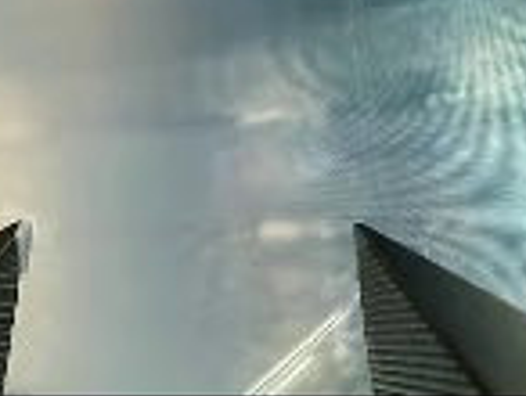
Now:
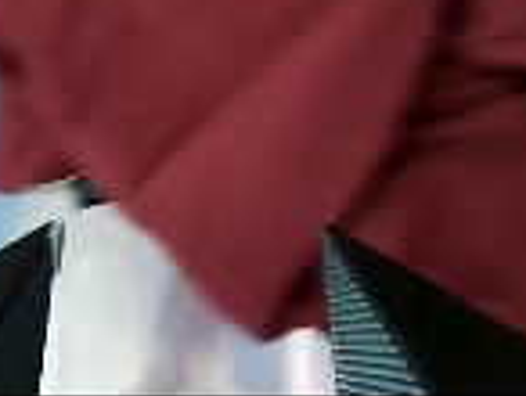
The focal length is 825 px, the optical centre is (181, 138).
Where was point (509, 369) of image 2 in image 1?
on the gripper
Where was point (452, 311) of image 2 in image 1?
on the gripper
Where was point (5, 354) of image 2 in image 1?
on the gripper
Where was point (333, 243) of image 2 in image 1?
on the gripper
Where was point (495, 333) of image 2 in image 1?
on the gripper
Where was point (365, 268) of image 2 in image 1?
on the gripper
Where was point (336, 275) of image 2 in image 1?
on the gripper
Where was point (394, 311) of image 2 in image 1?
on the gripper
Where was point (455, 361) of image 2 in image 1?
on the gripper
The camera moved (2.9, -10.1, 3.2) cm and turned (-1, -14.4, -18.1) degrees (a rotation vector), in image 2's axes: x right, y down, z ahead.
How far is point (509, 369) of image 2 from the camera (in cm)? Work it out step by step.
Match in image 1: it moves with the camera, so can't triangulate
Depth ≈ 10.6 cm
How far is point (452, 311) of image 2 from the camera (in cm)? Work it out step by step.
Match in image 1: it moves with the camera, so can't triangulate
Depth ≈ 12.4 cm
